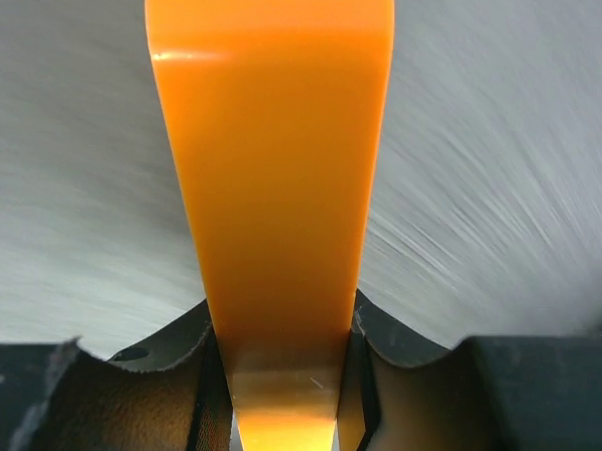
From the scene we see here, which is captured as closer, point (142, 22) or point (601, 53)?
point (142, 22)

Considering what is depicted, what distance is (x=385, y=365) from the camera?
6.3 cm

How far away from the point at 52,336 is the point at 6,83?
94 mm

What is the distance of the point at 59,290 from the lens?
141 millimetres

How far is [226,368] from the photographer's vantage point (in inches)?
3.93

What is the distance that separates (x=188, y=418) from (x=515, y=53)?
19.0cm

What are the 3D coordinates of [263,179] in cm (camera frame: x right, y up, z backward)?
(-0.6, 0.7, -6.3)

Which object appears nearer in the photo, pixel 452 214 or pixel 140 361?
pixel 140 361

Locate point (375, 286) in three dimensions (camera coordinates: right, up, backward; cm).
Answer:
(4.0, -3.3, -21.4)

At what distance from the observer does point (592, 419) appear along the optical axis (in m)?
0.031

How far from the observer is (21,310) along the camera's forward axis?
0.139m

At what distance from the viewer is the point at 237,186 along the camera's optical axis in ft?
0.210

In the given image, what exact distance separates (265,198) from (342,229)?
0.050 feet

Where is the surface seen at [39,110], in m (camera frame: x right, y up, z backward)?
(-0.075, 0.033, -0.112)

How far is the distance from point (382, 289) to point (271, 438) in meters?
0.108

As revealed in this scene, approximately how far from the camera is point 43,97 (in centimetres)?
11.1

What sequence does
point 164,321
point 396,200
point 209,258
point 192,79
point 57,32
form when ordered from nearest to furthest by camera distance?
point 192,79 < point 209,258 < point 57,32 < point 164,321 < point 396,200

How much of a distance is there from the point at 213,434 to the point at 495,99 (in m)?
0.178

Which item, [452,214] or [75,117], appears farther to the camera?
[452,214]

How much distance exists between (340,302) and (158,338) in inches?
1.56

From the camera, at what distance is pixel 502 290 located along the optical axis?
0.897 ft

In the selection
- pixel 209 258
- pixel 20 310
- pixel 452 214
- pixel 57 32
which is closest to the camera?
pixel 209 258

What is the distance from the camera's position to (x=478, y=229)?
226mm
